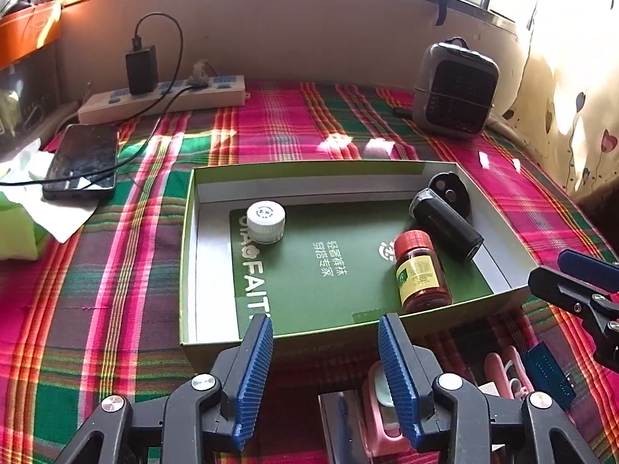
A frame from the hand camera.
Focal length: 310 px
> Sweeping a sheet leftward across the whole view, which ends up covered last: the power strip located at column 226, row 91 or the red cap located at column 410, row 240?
The power strip
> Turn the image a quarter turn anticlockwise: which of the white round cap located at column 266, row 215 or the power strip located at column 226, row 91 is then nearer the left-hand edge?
The power strip
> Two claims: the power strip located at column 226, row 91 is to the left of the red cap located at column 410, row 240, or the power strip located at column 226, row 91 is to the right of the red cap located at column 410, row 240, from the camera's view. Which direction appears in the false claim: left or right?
Right
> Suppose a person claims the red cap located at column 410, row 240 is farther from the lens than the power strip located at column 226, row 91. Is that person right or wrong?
Wrong
